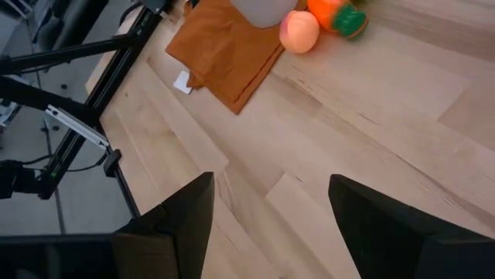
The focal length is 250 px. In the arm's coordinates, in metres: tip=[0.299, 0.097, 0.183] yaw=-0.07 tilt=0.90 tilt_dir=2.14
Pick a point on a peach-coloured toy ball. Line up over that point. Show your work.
Peach-coloured toy ball: pixel (299, 27)
Going straight down, the gripper lands at: (368, 207)
Error right in the image ≈ -0.037 m
Error up in the image ≈ 0.212 m
Image right, in the arm's axes = (cos(yaw), sin(yaw)) = (cos(-0.07), sin(-0.07)) = (0.998, -0.070)
Image up, in the arm's axes = (-sin(yaw), cos(yaw)) = (0.070, 0.998)
Move = error right × image right + error up × image up = -0.037 × (0.998, -0.070) + 0.212 × (0.070, 0.998) = (-0.022, 0.214) m
Target = tip + move = (0.299, 0.097) + (-0.022, 0.214) = (0.277, 0.311) m
Distance to move = √((-0.022)² + 0.214²) = 0.215 m
Lined up before the move (within 0.02 m)? 0.215 ≥ 0.02, so no
